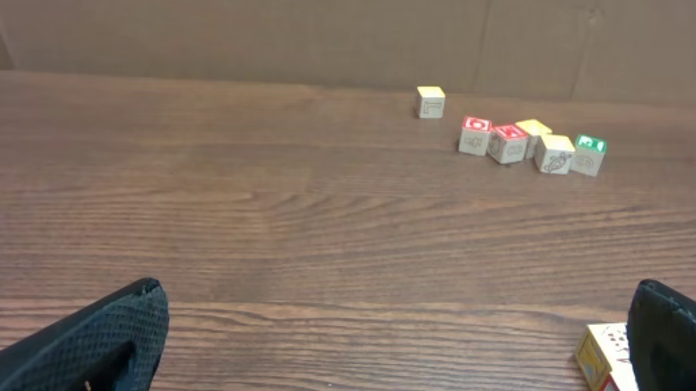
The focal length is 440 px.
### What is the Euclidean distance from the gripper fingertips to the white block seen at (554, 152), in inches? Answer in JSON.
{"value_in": 15}

